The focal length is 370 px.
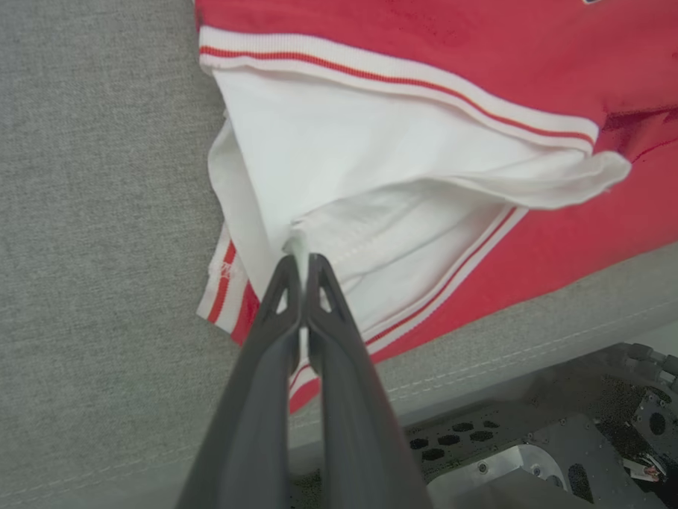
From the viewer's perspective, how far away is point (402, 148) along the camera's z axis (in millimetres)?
140

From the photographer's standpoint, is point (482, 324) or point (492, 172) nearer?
point (492, 172)

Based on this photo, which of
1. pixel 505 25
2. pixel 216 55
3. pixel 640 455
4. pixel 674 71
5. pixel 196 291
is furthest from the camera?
pixel 640 455

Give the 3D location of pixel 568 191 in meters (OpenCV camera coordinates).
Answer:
(0.087, -0.024, 0.149)

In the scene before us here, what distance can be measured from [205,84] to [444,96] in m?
0.099

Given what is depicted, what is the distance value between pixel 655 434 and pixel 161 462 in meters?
0.561

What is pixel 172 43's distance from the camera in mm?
145

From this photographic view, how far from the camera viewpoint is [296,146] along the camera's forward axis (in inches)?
5.08

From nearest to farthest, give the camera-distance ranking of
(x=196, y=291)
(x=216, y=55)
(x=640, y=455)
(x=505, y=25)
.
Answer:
(x=216, y=55) < (x=196, y=291) < (x=505, y=25) < (x=640, y=455)

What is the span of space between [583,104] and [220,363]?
191 millimetres

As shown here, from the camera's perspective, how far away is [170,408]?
0.146 m

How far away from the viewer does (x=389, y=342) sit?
0.163 metres

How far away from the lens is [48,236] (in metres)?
0.129

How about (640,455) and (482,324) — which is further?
(640,455)

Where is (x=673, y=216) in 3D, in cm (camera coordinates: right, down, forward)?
(16.9, -2.0, 20.2)

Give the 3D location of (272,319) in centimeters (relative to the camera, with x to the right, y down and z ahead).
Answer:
(-1.5, 1.4, 8.0)

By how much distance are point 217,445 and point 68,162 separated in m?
0.135

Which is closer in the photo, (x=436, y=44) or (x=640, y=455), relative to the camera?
(x=436, y=44)

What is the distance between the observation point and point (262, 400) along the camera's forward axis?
0.063 m

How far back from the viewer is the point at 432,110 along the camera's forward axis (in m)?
0.148

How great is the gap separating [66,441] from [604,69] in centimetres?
28.6

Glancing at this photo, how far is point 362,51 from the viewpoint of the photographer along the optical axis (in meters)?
0.141

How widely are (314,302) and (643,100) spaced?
0.194m
